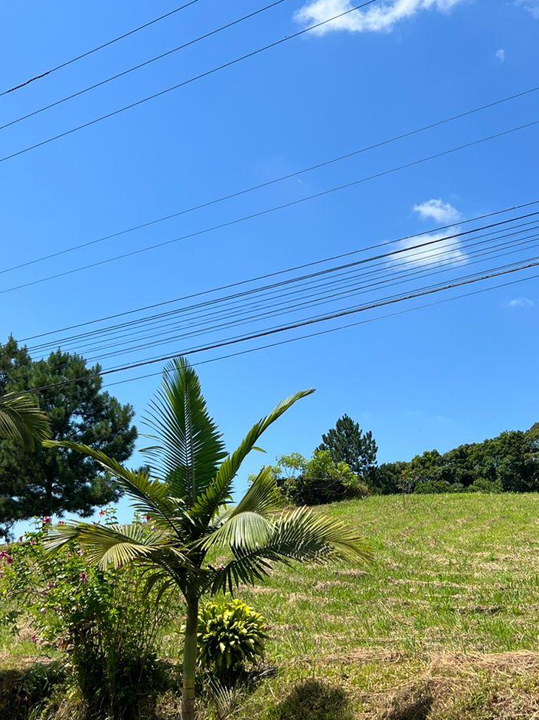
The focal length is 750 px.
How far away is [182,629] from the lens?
11608 mm

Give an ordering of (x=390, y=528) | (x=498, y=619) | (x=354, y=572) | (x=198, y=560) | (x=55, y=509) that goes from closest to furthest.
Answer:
(x=198, y=560) < (x=498, y=619) < (x=354, y=572) < (x=390, y=528) < (x=55, y=509)

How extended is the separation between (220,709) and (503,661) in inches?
126

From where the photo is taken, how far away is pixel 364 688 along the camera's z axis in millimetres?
7839

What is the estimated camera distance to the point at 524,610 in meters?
10.9

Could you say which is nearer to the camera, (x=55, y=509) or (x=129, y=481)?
(x=129, y=481)

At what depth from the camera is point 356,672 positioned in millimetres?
8253

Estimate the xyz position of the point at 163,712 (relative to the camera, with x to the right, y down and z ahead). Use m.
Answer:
(-1.24, 4.17, 8.96)

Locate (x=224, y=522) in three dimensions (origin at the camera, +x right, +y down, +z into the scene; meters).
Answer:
(-0.41, 1.55, 7.15)

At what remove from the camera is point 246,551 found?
279 inches

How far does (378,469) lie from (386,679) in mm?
63065

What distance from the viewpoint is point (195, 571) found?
23.8 feet

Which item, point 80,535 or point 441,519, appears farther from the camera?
point 441,519

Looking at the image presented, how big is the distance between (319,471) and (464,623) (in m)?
26.2

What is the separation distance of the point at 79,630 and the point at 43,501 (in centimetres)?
2105

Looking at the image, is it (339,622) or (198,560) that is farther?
(339,622)

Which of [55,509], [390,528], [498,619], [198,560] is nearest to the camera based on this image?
[198,560]

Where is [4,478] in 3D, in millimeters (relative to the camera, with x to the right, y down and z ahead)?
(-9919, 4494, 28883)

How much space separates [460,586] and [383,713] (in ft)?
22.1

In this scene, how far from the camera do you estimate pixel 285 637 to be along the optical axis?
10.8 m

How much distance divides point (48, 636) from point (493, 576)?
335 inches

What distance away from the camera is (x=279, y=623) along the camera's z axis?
39.1 feet

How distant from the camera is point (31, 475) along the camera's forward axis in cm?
2902
